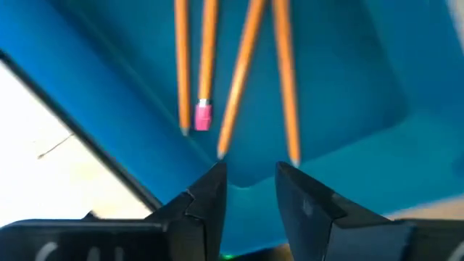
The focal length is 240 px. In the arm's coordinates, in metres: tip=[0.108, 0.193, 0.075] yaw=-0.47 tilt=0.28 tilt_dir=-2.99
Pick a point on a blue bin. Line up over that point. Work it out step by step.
Blue bin: at (348, 87)
Spot straight below the gripper: (272, 101)
Gap right in the picture ≈ 0.053 m
Gap up in the picture ≈ 0.016 m
Picture right, in the arm's axes = (cos(yaw), sin(yaw)) = (cos(-0.47), sin(-0.47)) = (0.892, -0.453)
Picture up, in the arm's axes = (-sin(yaw), cos(yaw)) = (0.453, 0.892)
Move = gap right * picture right + gap up * picture up = 0.053 * (0.892, -0.453) + 0.016 * (0.453, 0.892) = (0.055, -0.010) m
Target = tip + move = (0.108, 0.193) + (0.055, -0.010) = (0.163, 0.183) m
Distance to move = sqrt(0.055^2 + (-0.010)^2) = 0.056 m
Lined up before moving (within 0.02 m)? 0.056 >= 0.02, so no
